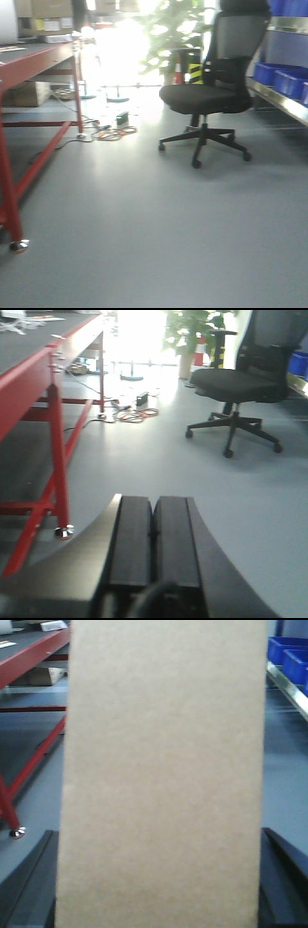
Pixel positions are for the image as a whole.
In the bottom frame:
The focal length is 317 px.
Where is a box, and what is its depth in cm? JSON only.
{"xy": [163, 748], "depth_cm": 7.5}
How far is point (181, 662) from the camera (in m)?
0.075
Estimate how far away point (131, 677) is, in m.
0.075
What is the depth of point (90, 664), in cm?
7.5
